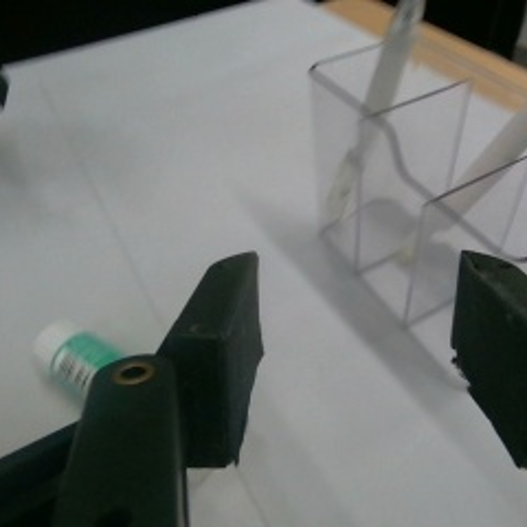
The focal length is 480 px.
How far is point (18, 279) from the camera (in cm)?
27.0
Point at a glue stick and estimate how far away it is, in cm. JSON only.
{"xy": [75, 361], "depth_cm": 20.2}
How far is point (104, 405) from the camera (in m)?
0.06
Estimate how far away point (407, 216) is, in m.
0.19
